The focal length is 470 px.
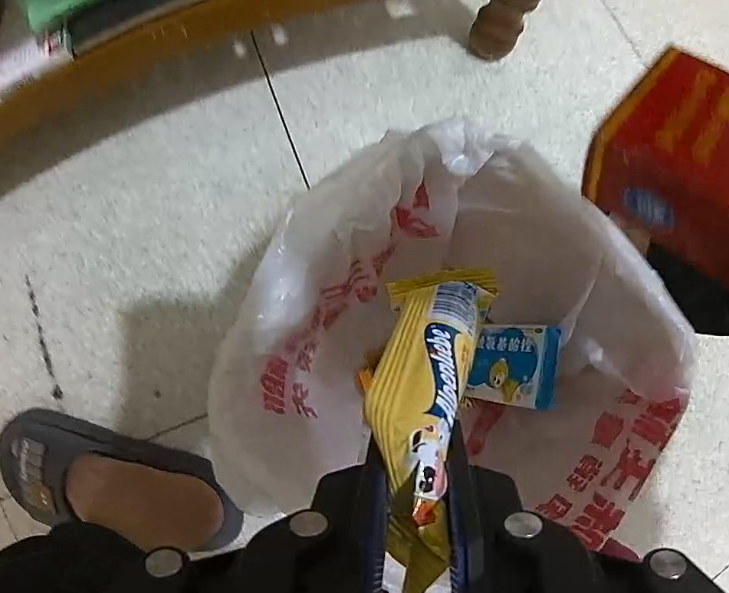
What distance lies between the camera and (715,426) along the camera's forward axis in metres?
0.453

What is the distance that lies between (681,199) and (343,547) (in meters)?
0.097

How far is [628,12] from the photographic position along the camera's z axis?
0.534m

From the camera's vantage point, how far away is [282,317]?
0.764 ft

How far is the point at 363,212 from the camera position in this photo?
0.232 m

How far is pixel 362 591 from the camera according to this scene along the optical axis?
0.066 meters

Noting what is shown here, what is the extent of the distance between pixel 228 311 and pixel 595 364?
33.2cm

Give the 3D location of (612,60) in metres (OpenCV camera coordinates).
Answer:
(0.325, -0.328, 0.516)

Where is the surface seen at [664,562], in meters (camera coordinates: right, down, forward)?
(0.049, 0.044, 0.057)

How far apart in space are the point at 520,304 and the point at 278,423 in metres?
0.200

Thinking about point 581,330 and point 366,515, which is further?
point 581,330

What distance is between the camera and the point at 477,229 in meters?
0.313

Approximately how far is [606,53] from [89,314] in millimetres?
712

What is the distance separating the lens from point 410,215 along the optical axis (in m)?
0.290

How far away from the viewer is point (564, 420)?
0.312 m

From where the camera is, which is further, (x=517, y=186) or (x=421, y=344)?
(x=517, y=186)

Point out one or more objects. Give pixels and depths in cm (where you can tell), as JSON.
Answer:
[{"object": "small blue packet", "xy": [513, 366], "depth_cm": 33.3}, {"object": "white plastic bag", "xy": [306, 337]}, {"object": "yellow snack wrapper", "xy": [428, 368], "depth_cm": 11.0}]

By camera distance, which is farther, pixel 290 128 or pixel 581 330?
pixel 290 128
